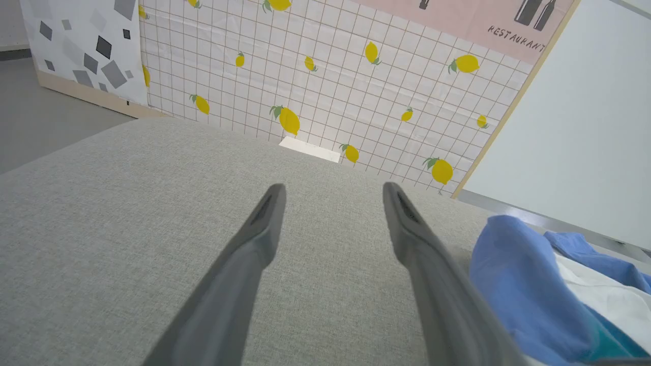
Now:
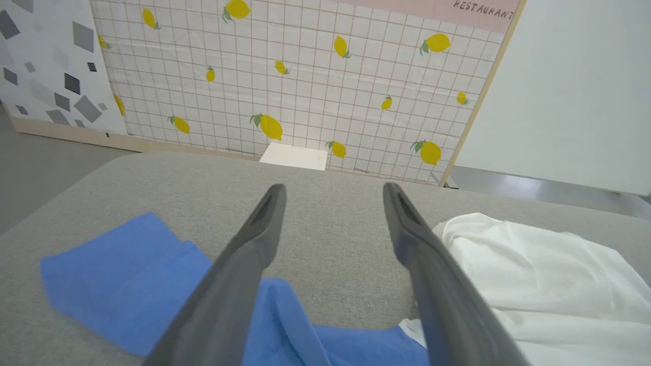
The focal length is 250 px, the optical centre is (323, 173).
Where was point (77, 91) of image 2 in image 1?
[107, 56]
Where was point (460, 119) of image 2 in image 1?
[477, 142]
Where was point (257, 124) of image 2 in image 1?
[276, 115]
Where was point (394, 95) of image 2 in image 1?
[416, 109]
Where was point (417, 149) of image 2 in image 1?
[429, 166]
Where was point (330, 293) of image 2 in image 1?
[344, 272]
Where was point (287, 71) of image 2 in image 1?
[315, 68]
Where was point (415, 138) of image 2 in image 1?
[429, 154]
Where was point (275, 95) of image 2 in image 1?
[299, 90]
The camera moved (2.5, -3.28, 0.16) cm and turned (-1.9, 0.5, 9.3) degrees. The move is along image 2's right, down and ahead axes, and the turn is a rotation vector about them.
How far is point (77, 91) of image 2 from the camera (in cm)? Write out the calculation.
Same point in image 1: (107, 56)
Lens distortion: too large to triangulate
Depth ≈ 89.2 cm
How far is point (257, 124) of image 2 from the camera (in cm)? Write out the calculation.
Same point in image 1: (276, 115)
Lens distortion: small
Corrected for the turn = (276, 115) rotated by (1.9, -0.5, -9.3) degrees = (264, 115)
Parallax in y = 115 - 124 = -9 px, too small to triangulate
Depth ≈ 91.4 cm
